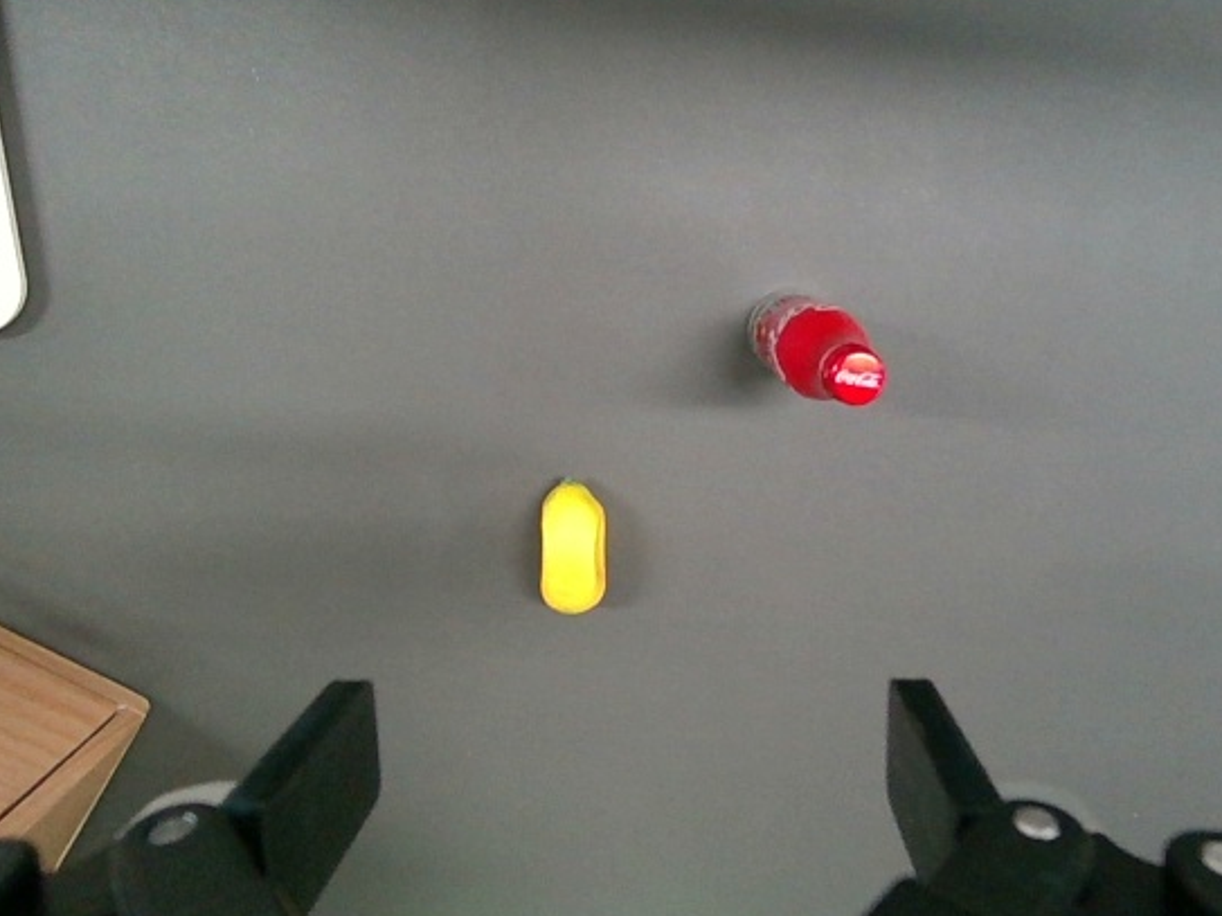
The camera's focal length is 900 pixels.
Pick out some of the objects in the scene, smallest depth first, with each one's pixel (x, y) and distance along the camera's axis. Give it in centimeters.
- red soda bottle: [822, 352]; 45.7 cm
- yellow plastic object: [572, 552]; 57.4 cm

